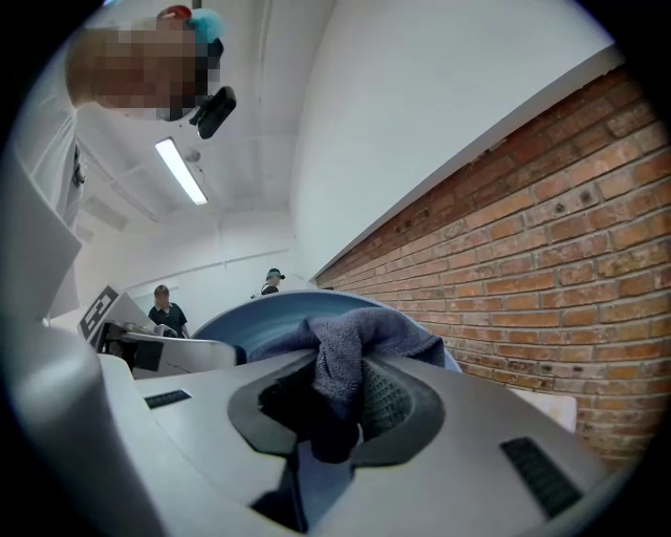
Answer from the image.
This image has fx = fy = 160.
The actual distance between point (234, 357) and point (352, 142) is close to 103.1cm.
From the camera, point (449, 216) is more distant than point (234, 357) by 44.8cm.
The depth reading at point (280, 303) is 12.1cm.
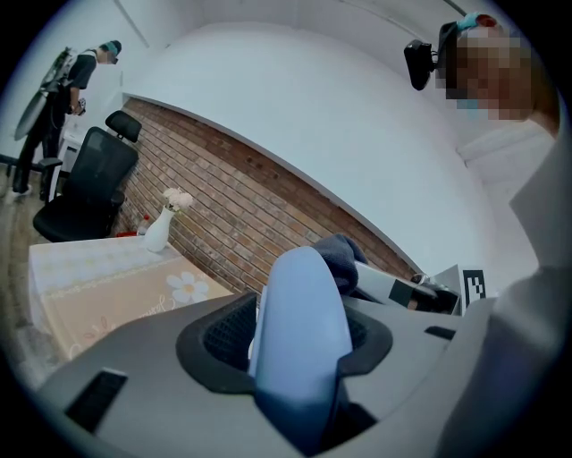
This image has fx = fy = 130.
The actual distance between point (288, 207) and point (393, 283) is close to 70.0cm.
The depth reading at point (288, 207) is 77.6cm.
